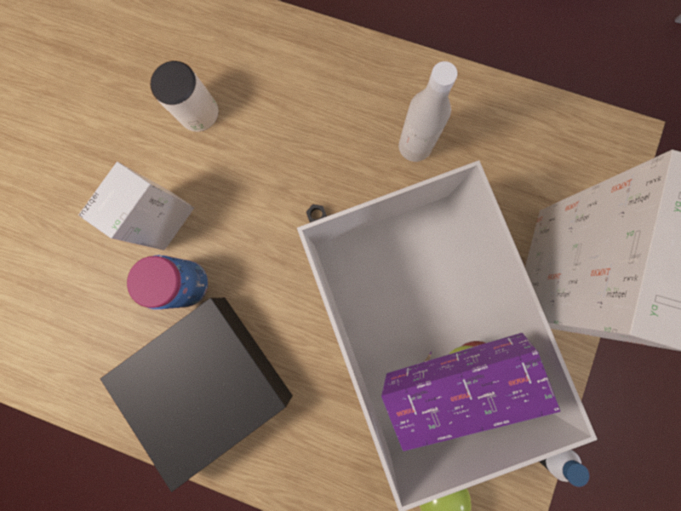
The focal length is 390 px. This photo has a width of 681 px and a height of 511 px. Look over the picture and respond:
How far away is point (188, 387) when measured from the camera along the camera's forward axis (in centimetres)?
60.7

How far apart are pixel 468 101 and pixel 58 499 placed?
1939mm

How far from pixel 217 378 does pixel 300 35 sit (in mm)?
626

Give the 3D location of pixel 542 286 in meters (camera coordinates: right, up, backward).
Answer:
(0.304, -0.047, -0.590)

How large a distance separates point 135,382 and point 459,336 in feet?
1.728

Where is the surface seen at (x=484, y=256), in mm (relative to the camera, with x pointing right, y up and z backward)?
(228, -2, -620)

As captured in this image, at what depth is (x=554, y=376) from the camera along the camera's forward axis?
20.75 inches

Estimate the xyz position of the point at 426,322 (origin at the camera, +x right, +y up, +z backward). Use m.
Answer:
(0.146, -0.114, -0.670)

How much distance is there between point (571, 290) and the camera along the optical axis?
507mm

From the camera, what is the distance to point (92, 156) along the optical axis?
726 mm

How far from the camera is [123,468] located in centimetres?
149.2

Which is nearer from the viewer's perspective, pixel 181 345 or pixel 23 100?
pixel 181 345

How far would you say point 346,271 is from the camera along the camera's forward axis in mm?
684

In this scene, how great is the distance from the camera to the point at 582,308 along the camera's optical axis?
47.1 cm

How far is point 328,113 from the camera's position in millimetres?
717

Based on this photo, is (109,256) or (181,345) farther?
(109,256)

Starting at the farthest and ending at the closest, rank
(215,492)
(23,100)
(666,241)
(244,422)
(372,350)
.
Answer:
(215,492), (23,100), (372,350), (244,422), (666,241)

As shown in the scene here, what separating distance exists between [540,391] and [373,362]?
0.922 ft

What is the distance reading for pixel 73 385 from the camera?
68.5 centimetres

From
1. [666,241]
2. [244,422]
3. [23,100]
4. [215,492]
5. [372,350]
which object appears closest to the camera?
[666,241]

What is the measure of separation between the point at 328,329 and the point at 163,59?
0.590m

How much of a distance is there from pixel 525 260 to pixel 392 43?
461mm

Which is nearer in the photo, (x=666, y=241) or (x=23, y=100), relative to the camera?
(x=666, y=241)
